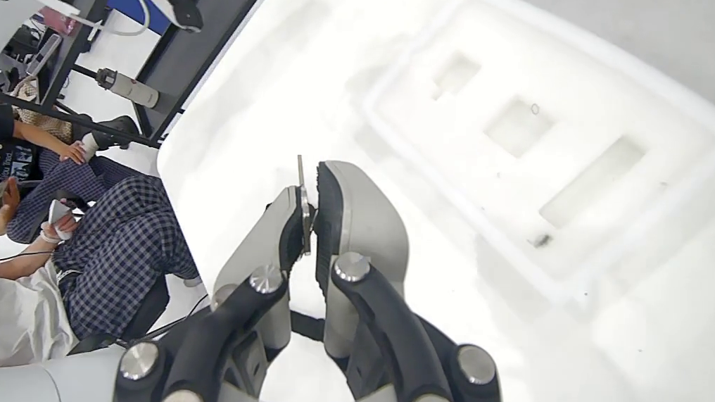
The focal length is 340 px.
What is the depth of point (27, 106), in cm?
88.3
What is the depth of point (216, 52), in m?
1.106
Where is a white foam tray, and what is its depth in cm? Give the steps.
Pixel: (557, 141)
Edges: (437, 17), (655, 221)
Apparent size = sqrt((655 - 437)^2 + (221 - 17)^2) = 299 px
Real size ≈ 29.5 cm
Depth = focal length * real size / apparent size = 340 * 29.5 / 299 = 33.5 cm
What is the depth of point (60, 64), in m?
0.943
